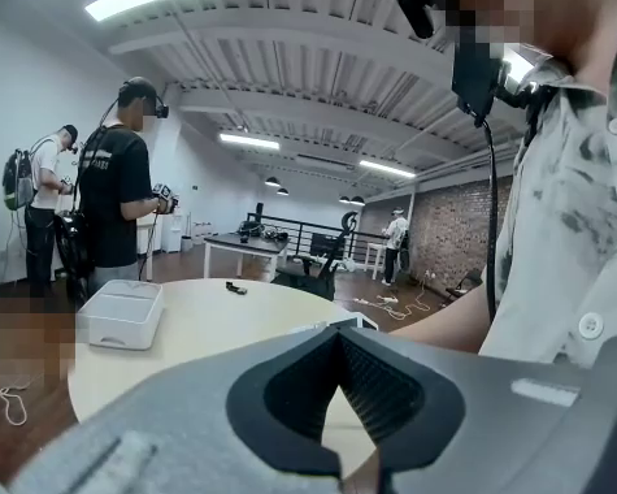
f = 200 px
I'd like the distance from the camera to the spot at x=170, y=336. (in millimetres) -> About 502 millimetres from the camera.
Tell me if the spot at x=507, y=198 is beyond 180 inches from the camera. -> No
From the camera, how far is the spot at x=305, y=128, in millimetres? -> About 3751 millimetres.
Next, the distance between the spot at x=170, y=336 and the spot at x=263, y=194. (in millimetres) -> 5006 millimetres
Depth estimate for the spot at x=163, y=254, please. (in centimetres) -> Close to 322.2 centimetres.
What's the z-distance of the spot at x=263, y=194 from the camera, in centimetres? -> Approximately 514.9 centimetres.
